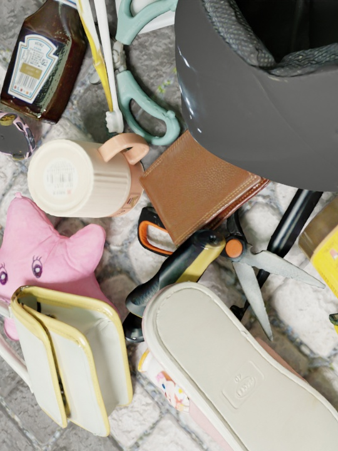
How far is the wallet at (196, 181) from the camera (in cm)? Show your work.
Opposite edges: (175, 246), (261, 177)
Physical size parallel to the image plane ~ 11.4 cm
Apparent size = sqrt((261 - 175)**2 + (246 - 177)**2) = 110 px
Focal length ~ 570 px
Distance from the camera = focal length * physical size / apparent size = 570 * 11.4 / 110 = 59.1 cm
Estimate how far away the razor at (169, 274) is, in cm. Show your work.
Opposite edges: (218, 232), (124, 335)
Physical size parallel to the image plane ~ 14.4 cm
Apparent size = sqrt((218 - 124)**2 + (335 - 232)**2) = 139 px
Distance from the camera = focal length * physical size / apparent size = 570 * 14.4 / 139 = 59.1 cm
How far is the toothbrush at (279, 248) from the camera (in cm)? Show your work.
Opposite edges: (311, 190), (238, 317)
Physical size parallel to the image plane ~ 15.3 cm
Apparent size = sqrt((311 - 238)**2 + (317 - 190)**2) = 146 px
Distance from the camera = focal length * physical size / apparent size = 570 * 15.3 / 146 = 59.7 cm
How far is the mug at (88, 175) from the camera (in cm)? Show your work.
Opposite edges: (27, 182), (143, 172)
Physical size parallel to the image plane ~ 12.4 cm
Apparent size = sqrt((143 - 27)**2 + (182 - 172)**2) = 116 px
Distance from the camera = focal length * physical size / apparent size = 570 * 12.4 / 116 = 60.9 cm
